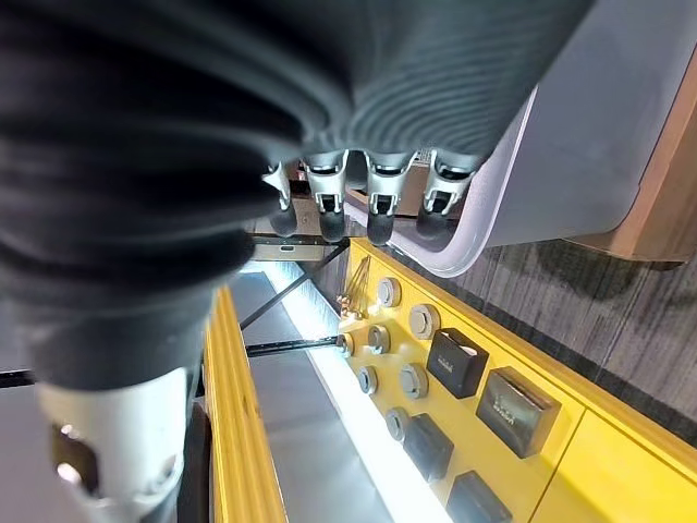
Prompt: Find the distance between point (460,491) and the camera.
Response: Somewhere near 626 mm.

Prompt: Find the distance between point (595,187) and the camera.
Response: Somewhere near 410 mm.

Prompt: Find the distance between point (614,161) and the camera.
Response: Somewhere near 405 mm.

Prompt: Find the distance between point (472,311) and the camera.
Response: Somewhere near 685 mm.

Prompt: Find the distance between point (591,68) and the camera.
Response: Somewhere near 307 mm.

